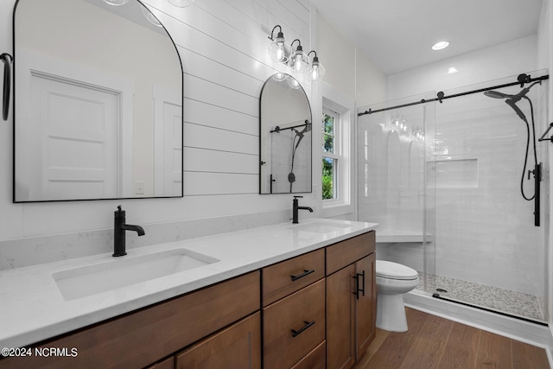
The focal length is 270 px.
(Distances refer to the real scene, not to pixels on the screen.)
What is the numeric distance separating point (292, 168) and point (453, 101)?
7.11ft

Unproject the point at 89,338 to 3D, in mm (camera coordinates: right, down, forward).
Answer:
(-417, 343, 601)

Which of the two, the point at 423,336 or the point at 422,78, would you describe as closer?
the point at 423,336

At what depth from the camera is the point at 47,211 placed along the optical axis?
3.28ft

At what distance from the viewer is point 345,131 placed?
2938mm

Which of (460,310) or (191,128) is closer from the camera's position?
(191,128)

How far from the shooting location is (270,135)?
1.93m

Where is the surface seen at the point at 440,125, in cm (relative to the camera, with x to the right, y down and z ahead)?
(188, -67, 309)

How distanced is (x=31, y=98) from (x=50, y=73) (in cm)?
12

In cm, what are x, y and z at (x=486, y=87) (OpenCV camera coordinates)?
(202, -93, 261)

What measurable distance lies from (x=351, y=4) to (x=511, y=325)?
2918 mm

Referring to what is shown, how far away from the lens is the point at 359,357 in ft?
5.65

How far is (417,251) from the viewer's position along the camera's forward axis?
301 cm

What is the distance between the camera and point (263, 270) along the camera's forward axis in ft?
3.37

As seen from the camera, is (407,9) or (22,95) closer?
(22,95)

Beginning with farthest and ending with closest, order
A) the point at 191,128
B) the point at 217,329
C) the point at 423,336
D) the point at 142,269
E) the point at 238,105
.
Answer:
the point at 423,336
the point at 238,105
the point at 191,128
the point at 142,269
the point at 217,329

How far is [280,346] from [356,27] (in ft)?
9.24

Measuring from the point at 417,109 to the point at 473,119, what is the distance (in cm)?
58

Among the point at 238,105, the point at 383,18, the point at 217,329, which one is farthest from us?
the point at 383,18

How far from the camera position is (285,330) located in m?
1.13

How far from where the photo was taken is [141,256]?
110 cm

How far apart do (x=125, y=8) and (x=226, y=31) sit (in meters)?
0.59

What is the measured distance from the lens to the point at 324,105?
8.77ft
